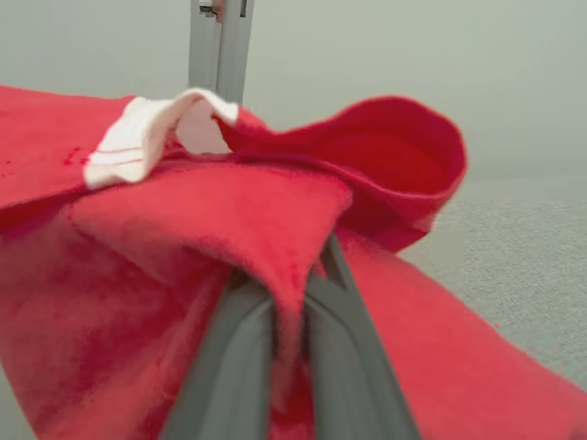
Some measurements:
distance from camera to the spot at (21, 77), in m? About 0.536 m.
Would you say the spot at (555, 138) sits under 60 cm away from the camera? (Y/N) N.
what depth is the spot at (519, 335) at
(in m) About 0.345 m.
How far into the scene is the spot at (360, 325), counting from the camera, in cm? About 8.1 cm.
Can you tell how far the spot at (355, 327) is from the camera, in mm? About 80 mm.
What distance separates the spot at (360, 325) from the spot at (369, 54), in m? About 0.683 m.
